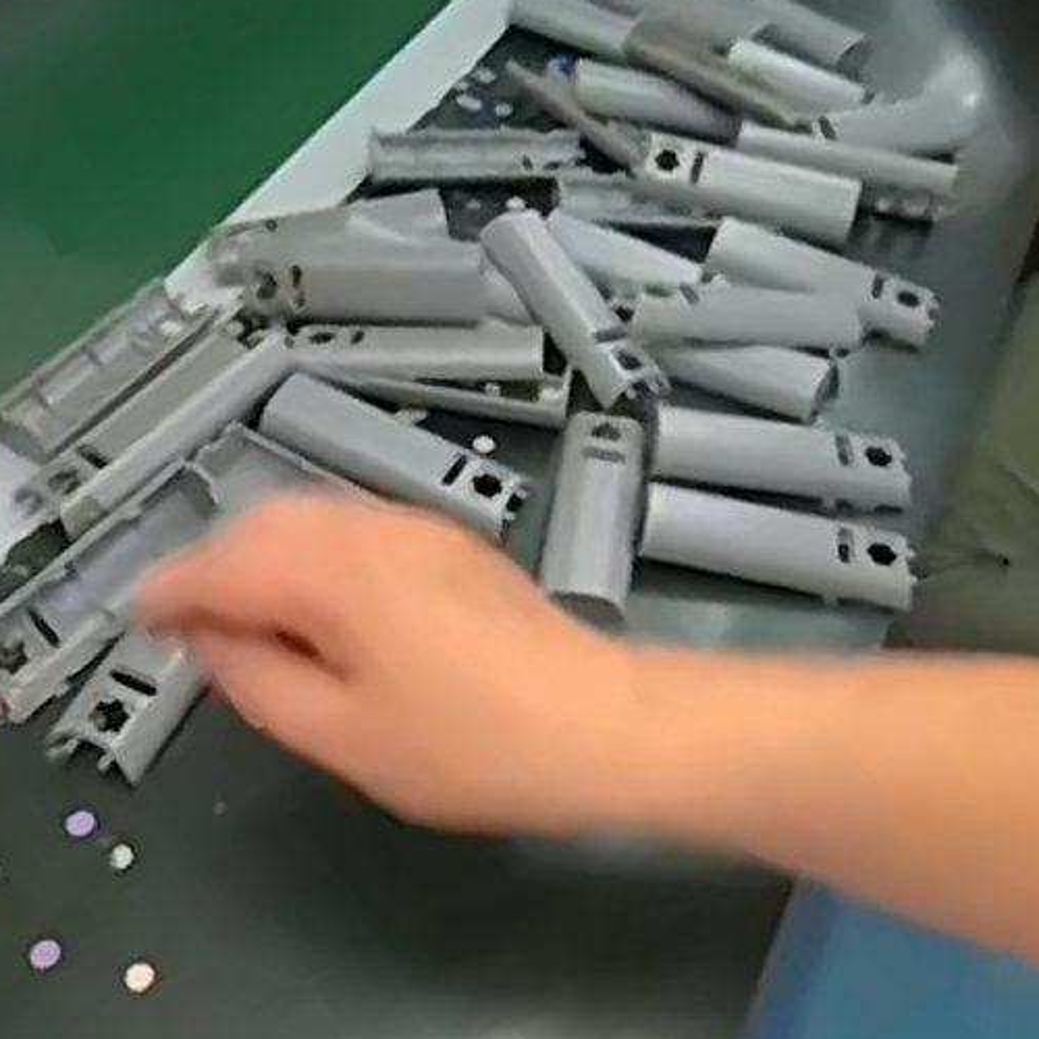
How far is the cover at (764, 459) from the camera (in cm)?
52.8
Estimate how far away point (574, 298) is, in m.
0.554
